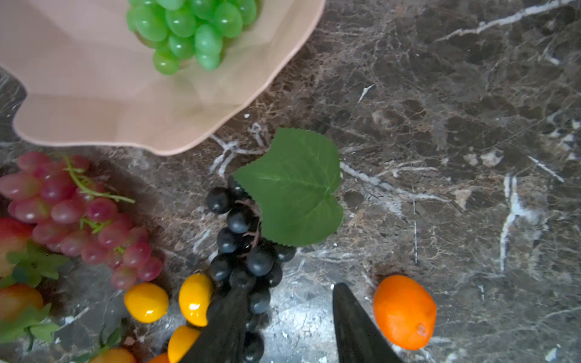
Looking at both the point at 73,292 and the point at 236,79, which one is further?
the point at 73,292

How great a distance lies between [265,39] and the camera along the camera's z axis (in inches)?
6.01

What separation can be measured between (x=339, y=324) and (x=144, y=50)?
0.800ft

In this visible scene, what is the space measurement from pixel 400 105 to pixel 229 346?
0.185m

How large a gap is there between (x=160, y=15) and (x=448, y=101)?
216 millimetres

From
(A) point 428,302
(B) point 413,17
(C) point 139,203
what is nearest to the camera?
(A) point 428,302

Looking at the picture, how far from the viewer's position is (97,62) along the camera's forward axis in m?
0.168

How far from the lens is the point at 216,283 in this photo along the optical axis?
0.573ft

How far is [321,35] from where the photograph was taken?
17.3cm

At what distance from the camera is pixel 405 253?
0.544 feet

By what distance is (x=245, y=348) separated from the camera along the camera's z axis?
0.152 meters

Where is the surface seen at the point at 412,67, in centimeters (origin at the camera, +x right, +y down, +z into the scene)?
(10.0, -8.6, 16.7)

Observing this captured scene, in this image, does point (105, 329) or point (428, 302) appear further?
point (105, 329)

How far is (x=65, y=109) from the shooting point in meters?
0.139

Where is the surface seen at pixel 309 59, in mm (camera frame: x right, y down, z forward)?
(16, -97, 174)

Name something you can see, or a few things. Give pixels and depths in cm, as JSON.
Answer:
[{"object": "tangerine", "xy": [404, 311], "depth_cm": 13.9}, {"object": "fruit bowl", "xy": [94, 94], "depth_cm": 15.1}, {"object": "counter", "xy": [440, 157], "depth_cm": 16.4}]

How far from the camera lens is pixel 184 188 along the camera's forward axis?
0.184 meters

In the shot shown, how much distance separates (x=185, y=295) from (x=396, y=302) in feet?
0.517
